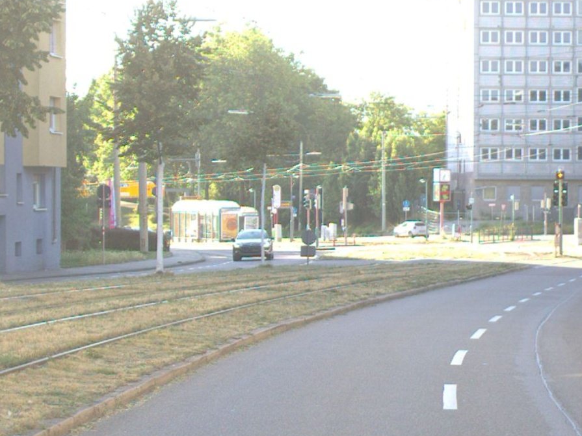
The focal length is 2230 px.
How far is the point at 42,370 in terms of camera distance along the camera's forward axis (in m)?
19.5

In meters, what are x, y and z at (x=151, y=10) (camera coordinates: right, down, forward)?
(-4.13, -6.09, 65.78)

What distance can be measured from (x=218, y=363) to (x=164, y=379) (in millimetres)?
3371

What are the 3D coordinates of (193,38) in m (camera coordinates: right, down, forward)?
(-2.86, -5.24, 65.66)

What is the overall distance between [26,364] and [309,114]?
59208 millimetres

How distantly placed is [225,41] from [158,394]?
4640cm

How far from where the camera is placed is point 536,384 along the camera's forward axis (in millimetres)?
21648

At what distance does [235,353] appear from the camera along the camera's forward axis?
2531cm

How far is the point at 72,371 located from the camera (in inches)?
780

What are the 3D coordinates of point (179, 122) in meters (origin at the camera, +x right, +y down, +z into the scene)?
(-3.17, -2.72, 63.71)

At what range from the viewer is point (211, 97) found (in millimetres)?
63903

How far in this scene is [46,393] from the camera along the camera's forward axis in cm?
1758

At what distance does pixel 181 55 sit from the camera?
65183 mm

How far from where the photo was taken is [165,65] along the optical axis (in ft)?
208

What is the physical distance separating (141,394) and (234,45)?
1855 inches

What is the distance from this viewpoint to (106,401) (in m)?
17.4
